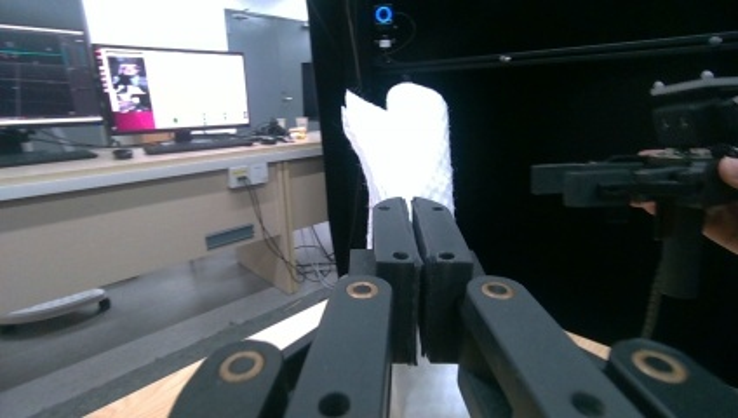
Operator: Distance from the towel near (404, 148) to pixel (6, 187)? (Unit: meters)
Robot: Estimated: 1.386 meters.
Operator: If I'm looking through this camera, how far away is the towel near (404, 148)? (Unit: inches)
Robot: Maybe 6.1 inches.
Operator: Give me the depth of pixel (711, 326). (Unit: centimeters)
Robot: 91.8 centimeters from the camera.
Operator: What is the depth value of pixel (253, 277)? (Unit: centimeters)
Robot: That's 203.4 centimeters.
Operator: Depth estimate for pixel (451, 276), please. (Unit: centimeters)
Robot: 8.0 centimeters, roughly.
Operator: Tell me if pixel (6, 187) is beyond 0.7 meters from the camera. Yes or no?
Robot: yes
